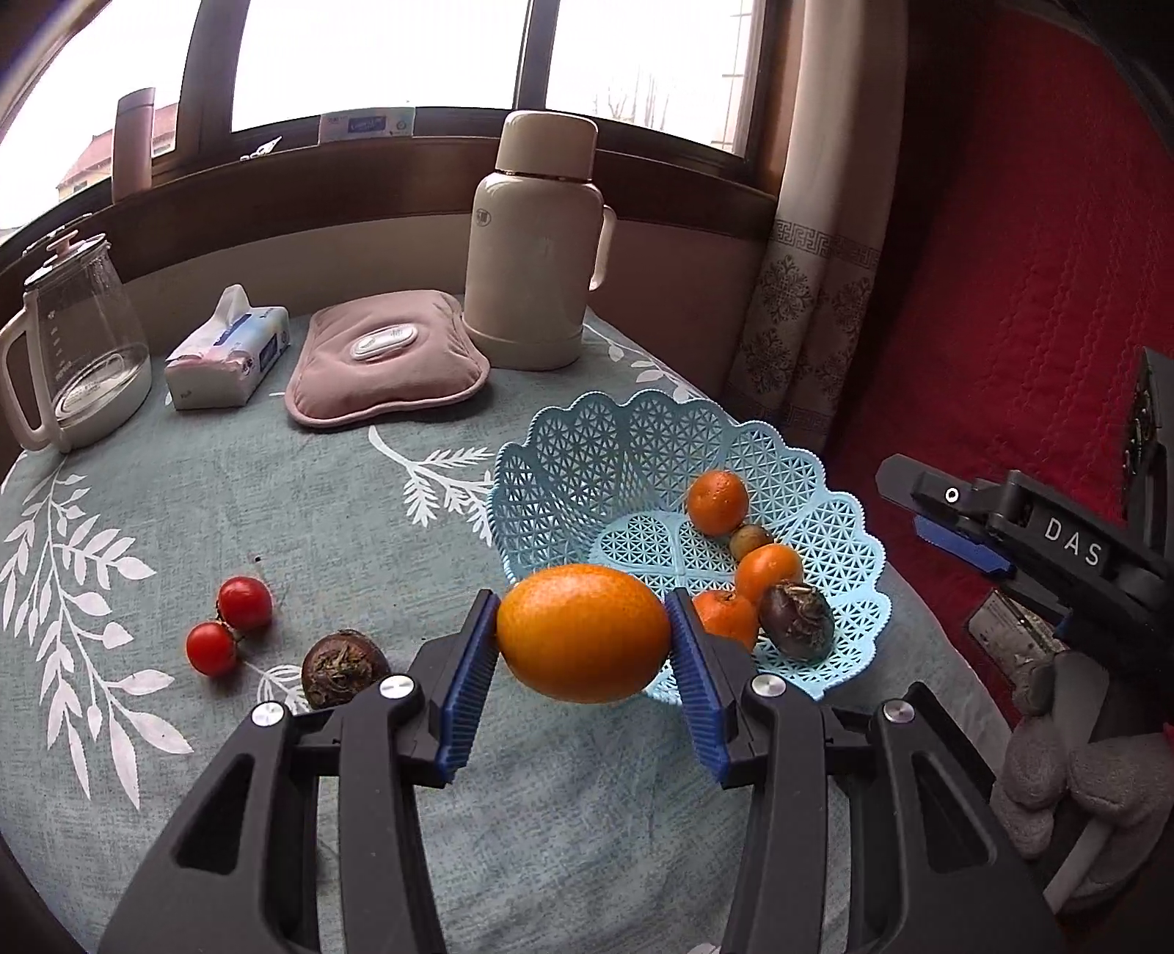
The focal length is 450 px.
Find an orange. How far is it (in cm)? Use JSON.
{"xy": [580, 630], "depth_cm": 9.9}
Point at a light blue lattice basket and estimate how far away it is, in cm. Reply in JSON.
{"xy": [596, 481], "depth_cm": 28.2}
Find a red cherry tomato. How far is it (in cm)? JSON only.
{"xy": [242, 601], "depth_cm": 16.8}
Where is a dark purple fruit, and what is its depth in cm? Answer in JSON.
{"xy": [797, 617], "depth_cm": 18.4}
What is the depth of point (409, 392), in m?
0.319
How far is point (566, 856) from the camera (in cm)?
13.0
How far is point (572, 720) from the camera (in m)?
0.180
